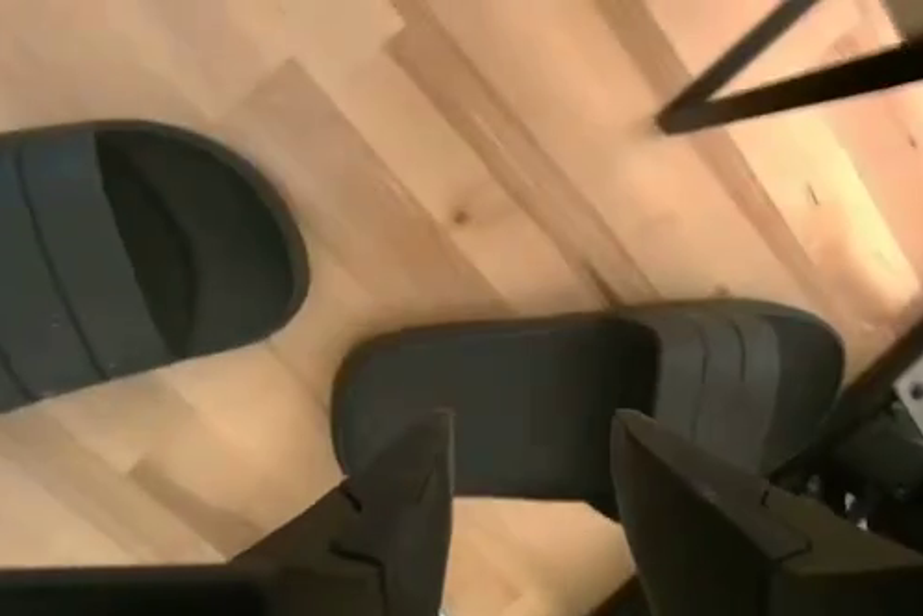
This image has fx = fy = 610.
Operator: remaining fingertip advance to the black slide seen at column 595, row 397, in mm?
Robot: Estimated 149 millimetres.
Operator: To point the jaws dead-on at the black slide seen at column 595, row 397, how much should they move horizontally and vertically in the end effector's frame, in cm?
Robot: Move the gripper 4 centimetres to the right and 7 centimetres down.
